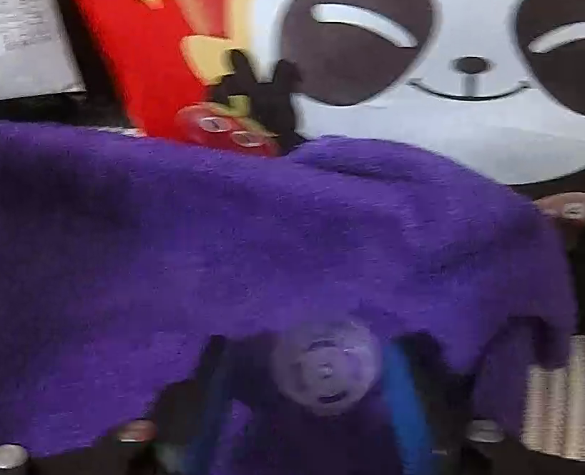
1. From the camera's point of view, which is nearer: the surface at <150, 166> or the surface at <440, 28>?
surface at <440, 28>
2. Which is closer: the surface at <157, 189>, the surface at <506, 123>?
surface at <506, 123>
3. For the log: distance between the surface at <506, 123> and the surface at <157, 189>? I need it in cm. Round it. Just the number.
10
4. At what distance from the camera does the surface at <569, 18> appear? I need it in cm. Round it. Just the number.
7
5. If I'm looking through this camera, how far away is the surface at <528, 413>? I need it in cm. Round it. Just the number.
11
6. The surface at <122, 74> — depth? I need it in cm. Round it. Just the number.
13
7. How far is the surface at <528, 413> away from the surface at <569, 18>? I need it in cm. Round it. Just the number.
11
